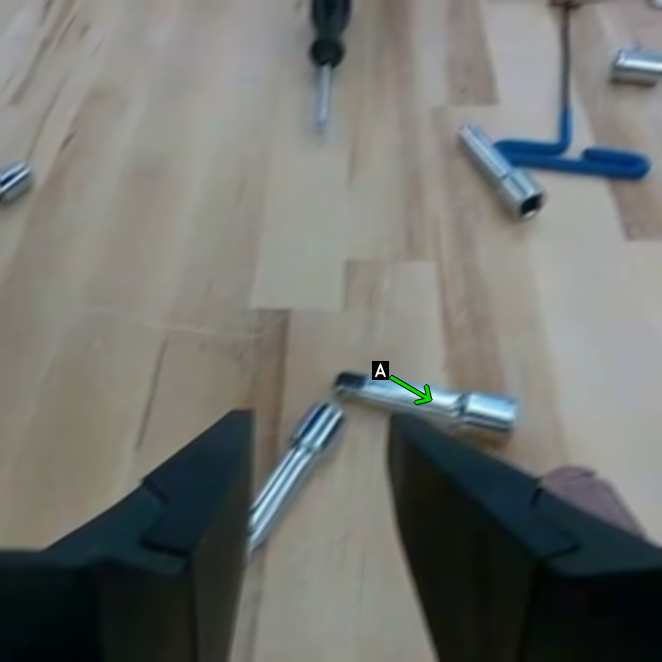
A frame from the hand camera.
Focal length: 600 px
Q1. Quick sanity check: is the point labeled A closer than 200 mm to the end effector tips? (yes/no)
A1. Yes.

